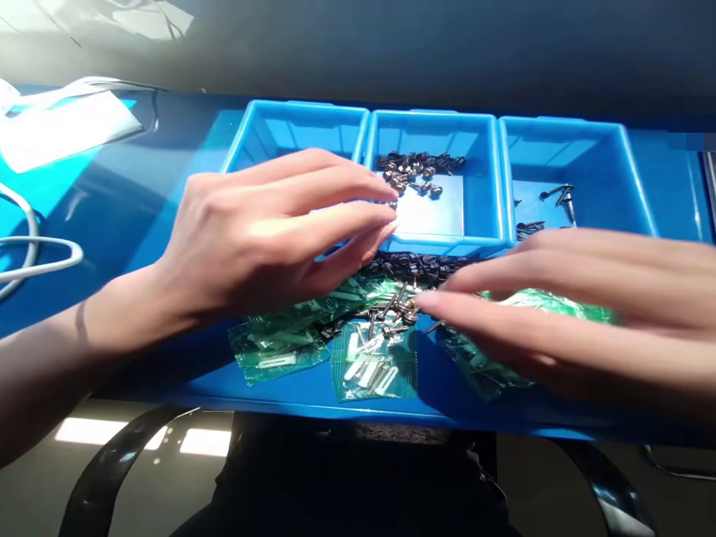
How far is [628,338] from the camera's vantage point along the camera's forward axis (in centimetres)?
6.2

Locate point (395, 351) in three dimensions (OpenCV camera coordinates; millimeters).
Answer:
(28, 79, 170)

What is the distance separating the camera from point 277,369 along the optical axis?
16.9 centimetres

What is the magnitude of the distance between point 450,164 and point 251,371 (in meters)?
0.280

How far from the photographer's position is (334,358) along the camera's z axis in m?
0.169

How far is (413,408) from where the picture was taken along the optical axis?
160 mm

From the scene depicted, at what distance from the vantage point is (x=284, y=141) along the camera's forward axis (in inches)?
8.81

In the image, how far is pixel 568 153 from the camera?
0.665 ft

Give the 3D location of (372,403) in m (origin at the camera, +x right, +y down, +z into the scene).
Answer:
(0.010, 0.122, 0.162)

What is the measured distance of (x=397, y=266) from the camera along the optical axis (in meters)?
0.185

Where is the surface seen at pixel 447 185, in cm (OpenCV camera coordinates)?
(8.3, -10.1, 21.2)

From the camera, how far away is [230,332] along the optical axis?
0.171 m

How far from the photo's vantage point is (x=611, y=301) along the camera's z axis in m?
0.068
